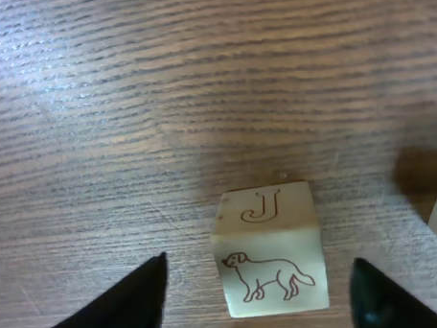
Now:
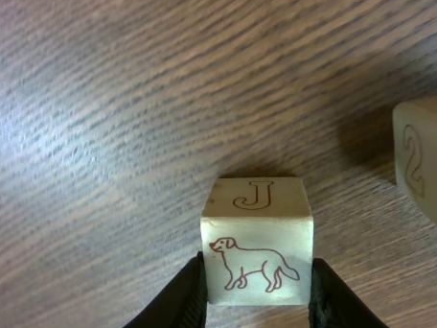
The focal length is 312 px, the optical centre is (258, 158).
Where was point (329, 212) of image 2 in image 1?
[356, 229]
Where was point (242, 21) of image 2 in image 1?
[358, 22]
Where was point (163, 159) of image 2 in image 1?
[222, 126]
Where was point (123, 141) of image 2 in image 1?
[189, 94]
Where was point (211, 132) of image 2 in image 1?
[281, 117]
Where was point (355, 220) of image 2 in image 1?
[377, 243]
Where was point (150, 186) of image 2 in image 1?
[198, 148]
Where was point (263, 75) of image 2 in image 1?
[354, 80]
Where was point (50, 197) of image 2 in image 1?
[87, 124]
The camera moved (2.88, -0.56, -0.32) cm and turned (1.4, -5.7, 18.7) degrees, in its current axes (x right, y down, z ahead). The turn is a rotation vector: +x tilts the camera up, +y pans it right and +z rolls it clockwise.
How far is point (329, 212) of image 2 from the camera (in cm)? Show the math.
Same point in image 1: (356, 229)
Lens distortion: small
Corrected for the turn = (356, 229) rotated by (-1.4, 5.7, -18.7) degrees = (411, 198)
Shift in x = 411 − 329 = 82 px
Pixels from centre = 411 − 258 = 153 px
Depth = (focal length × move right − pixels from centre × move ahead) ÷ shift = (312 × 2.88 − 153 × (-0.32)) ÷ 82 = (898.56 − (-48.96)) ÷ 82 = 947.52 ÷ 82 = 11.6 cm
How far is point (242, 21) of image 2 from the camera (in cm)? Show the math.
Same point in image 1: (358, 22)
Lens distortion: small
Corrected for the turn = (358, 22) rotated by (-1.4, 5.7, -18.7) degrees = (342, -3)
Shift in x = 342 − 242 = 100 px
Pixels from centre = 342 − 258 = 84 px
Depth = (focal length × move right − pixels from centre × move ahead) ÷ shift = (312 × 2.88 − 84 × (-0.32)) ÷ 100 = (898.56 − (-26.88)) ÷ 100 = 925.44 ÷ 100 = 9.3 cm
